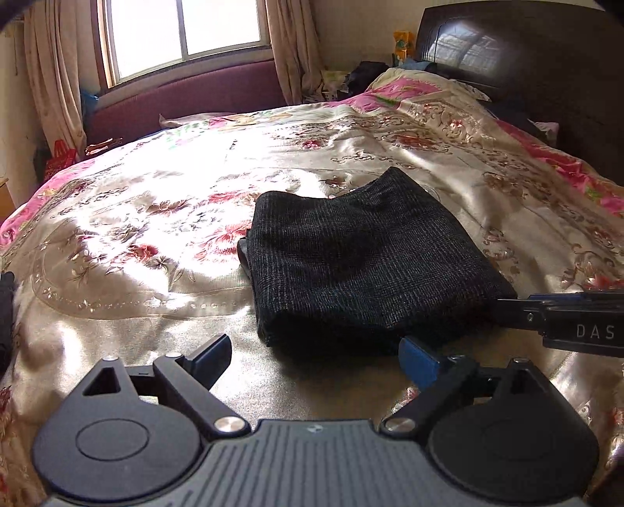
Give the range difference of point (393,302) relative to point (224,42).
-154.1cm
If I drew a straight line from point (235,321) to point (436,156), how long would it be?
55.4cm
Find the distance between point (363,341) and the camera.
20.7cm
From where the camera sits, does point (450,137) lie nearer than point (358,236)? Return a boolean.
false
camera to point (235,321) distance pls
24.8cm
